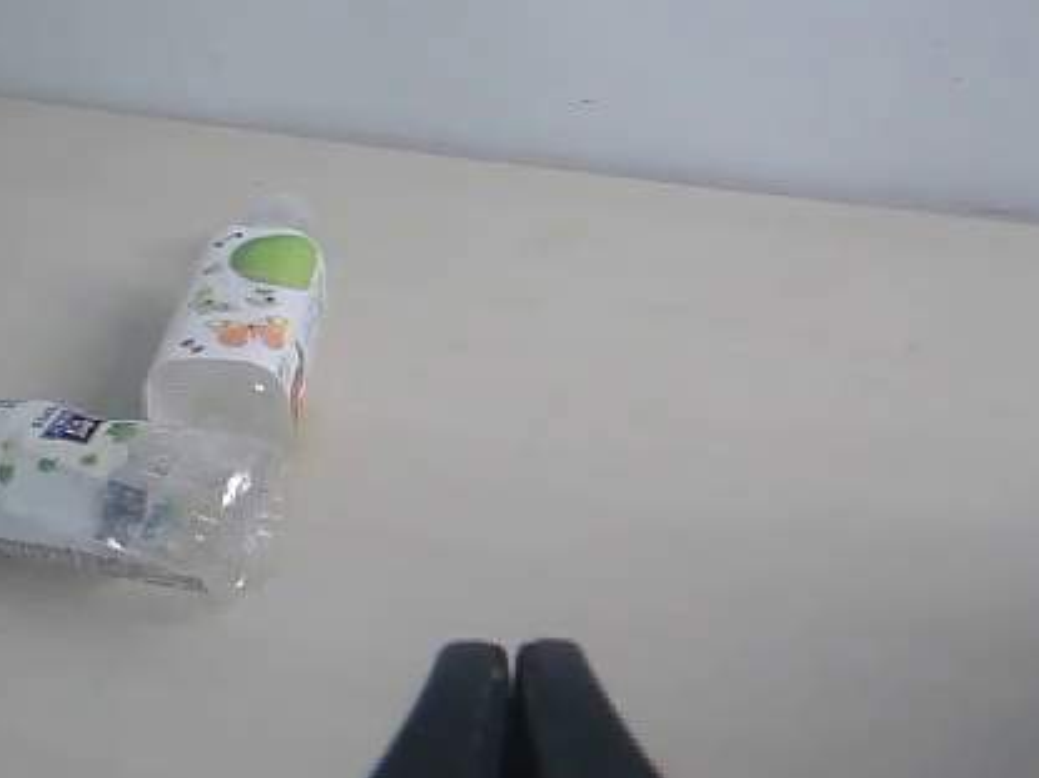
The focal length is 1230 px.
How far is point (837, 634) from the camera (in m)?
0.492
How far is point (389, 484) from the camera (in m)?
0.555
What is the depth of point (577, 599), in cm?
50.4
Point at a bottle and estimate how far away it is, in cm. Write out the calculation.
Position in the image: (43, 481)
Opposite edges: (20, 555), (48, 400)
Size in the image = √((48 - 20)² + (555 - 400)²) = 158 px
True size ≈ 6.2 cm
Depth = focal length × true size / size in the image = 1230 × 6.2 / 158 = 48.3 cm
